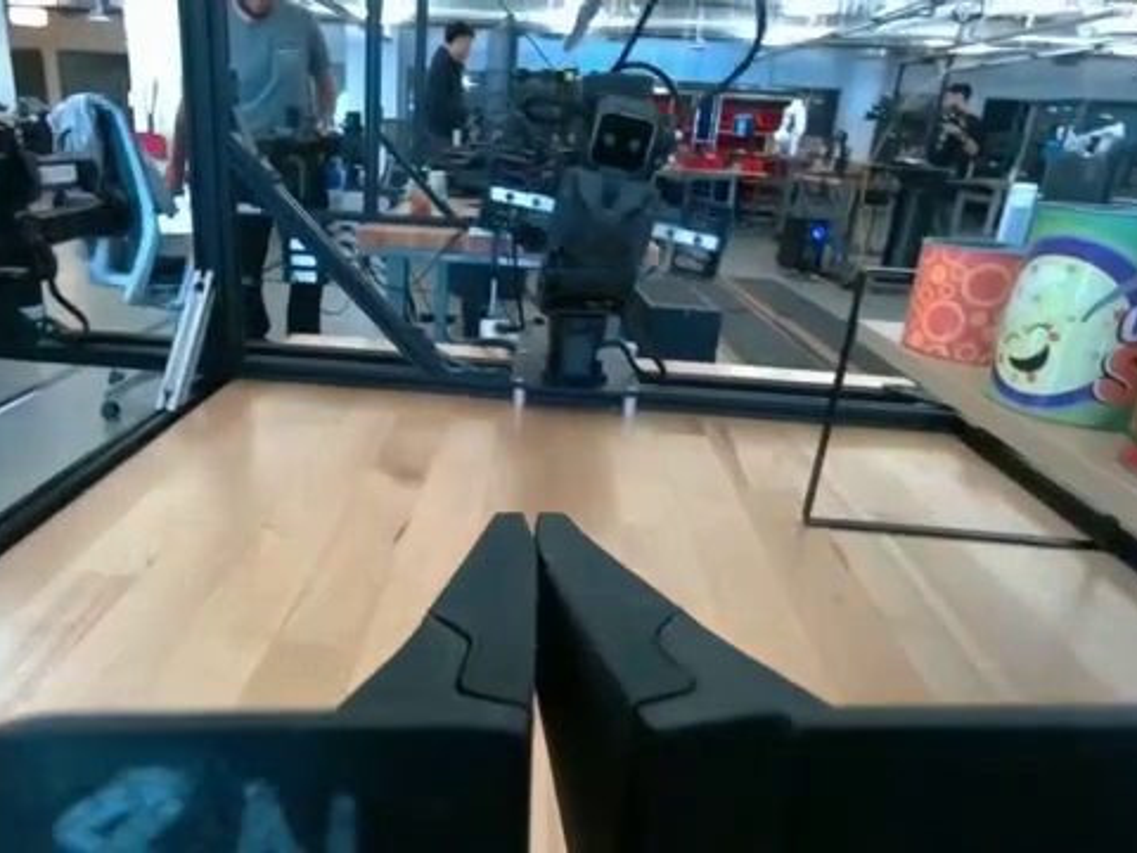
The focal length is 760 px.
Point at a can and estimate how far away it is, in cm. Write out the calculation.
Pixel: (1109, 252)
Opposite edges: (1057, 420), (1123, 207)
Size in pixels = √((1123 − 1057)² + (420 − 207)²) = 223 px
Physical size ≈ 8.5 cm
Distance from the camera = focal length × physical size ÷ size in pixels = 760 × 8.5 ÷ 223 = 29.0 cm
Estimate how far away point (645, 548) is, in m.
0.499
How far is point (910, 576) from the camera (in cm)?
47.7
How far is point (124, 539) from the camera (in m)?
0.483
